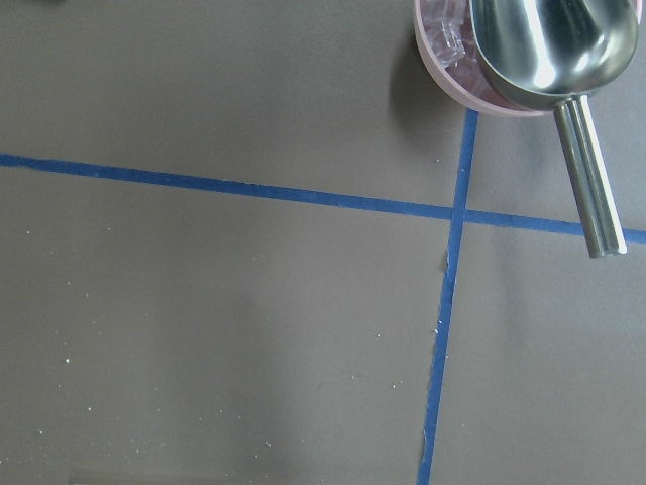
Tell me the distance from the viewpoint to point (x=315, y=170). (Unit: inches) Leave out the unit.
14.6

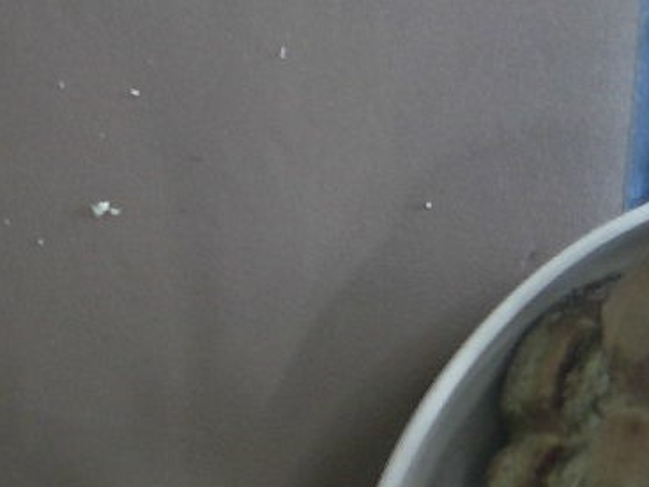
Tell me the distance from the viewpoint to point (x=29, y=115). (Unit: inches) Leave out the unit.
6.2

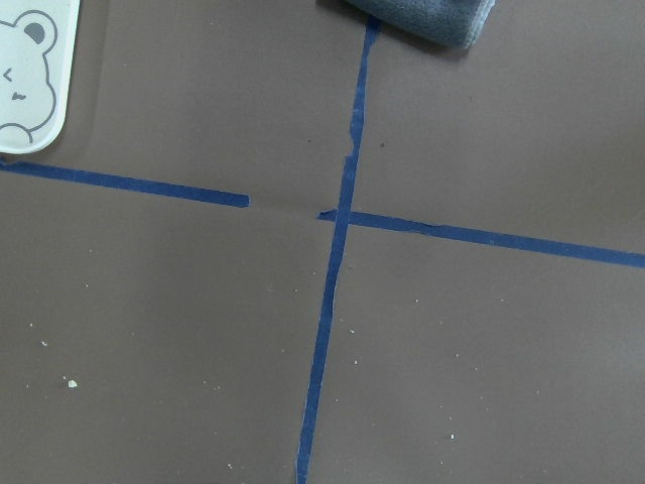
Tell me the distance from the viewpoint to point (x=494, y=131). (Unit: inches) Leave out the unit.
13.6

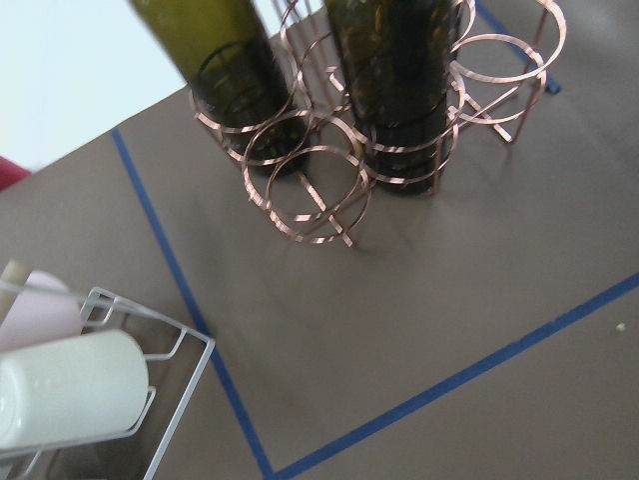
Tell me the distance from the viewpoint to point (x=288, y=336). (Unit: inches) Leave out the unit.
16.3

